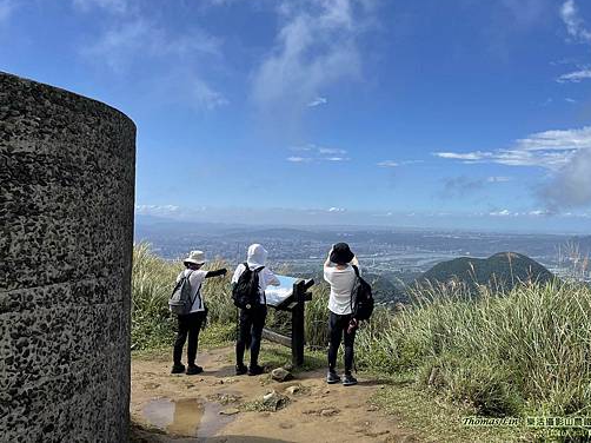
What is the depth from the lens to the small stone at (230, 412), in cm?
544.3
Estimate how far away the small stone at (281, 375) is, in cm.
639.5
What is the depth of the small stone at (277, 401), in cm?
553.5
